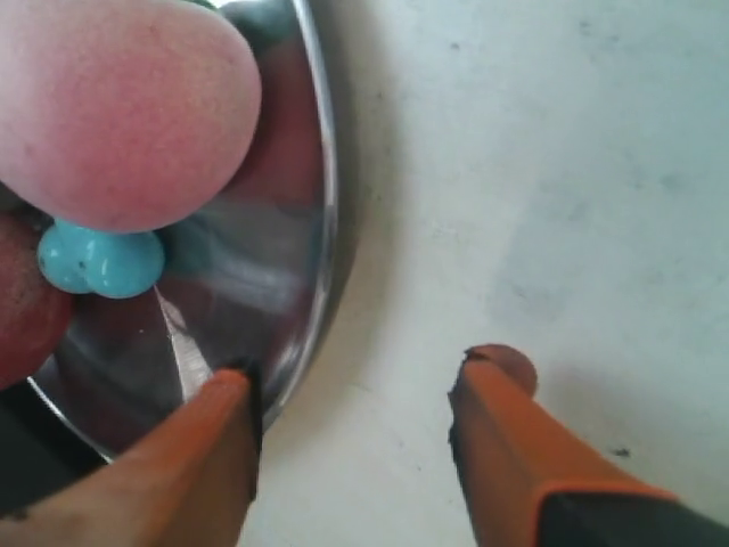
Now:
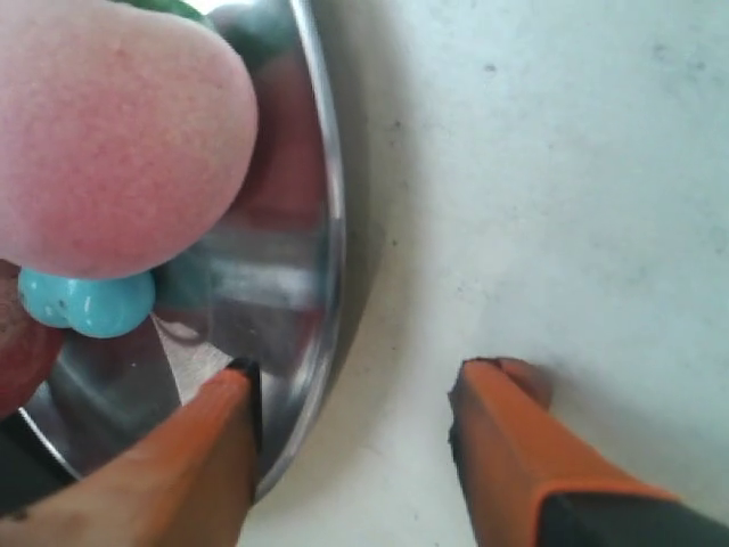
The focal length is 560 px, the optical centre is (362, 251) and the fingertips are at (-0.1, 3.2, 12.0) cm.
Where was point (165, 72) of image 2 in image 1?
[188, 46]
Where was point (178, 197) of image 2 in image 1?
[196, 153]
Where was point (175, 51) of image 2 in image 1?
[196, 30]
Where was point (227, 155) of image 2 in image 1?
[236, 120]
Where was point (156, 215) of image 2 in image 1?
[178, 168]
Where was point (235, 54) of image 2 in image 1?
[243, 37]
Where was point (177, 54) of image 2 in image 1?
[197, 31]
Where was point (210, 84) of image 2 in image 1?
[223, 59]
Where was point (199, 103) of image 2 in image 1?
[215, 73]
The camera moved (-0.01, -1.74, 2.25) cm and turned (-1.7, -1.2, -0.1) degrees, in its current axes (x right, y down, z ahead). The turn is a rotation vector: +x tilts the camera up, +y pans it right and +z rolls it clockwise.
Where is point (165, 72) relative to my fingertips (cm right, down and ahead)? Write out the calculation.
Match in image 1: (188, 46)
Lens distortion: small
Corrected for the turn = (188, 46) rotated by (1.7, 1.2, 0.1) degrees = (199, 28)
Shift in y = 28 - 72 = -44 px
Pixels from centre = 28 - 251 = -223 px
Depth = (focal length · move down - pixels from centre · move ahead) / shift = (560 · (-1.74) - (-223) · 2.25) / (-44) = (-974.4 - (-501.75)) / (-44) = -472.65 / (-44) = 10.7 cm
Right of the camera = (x - centre x) · depth / focal length = (165 - 362) · 10.7 / 560 = -3.8 cm
Down from the camera = (y - centre y) · depth / focal length = (72 - 251) · 10.7 / 560 = -3.4 cm
Offset = (right, down, depth) - fingertips = (-3.8, -3.4, 10.7) - (-0.1, 3.2, 12.0) = (-3.7, -6.6, -1.3) cm
Between the fingers? no
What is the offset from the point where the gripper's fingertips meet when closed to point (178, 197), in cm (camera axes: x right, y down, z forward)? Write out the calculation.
Match in image 1: (196, 153)
Lens distortion: small
Corrected for the turn = (196, 153) rotated by (1.7, 1.2, 0.1) degrees = (208, 136)
Shift in y = 136 - 197 = -61 px
Pixels from centre = 136 - 251 = -115 px
Depth = (focal length · move down - pixels from centre · move ahead) / shift = (560 · (-1.74) - (-115) · 2.25) / (-61) = (-974.4 - (-258.75)) / (-61) = -715.65 / (-61) = 11.7 cm
Right of the camera = (x - centre x) · depth / focal length = (178 - 362) · 11.7 / 560 = -3.8 cm
Down from the camera = (y - centre y) · depth / focal length = (197 - 251) · 11.7 / 560 = -1.1 cm
Offset = (right, down, depth) - fingertips = (-3.8, -1.1, 11.7) - (-0.1, 3.2, 12.0) = (-3.7, -4.3, -0.3) cm
Between the fingers? no
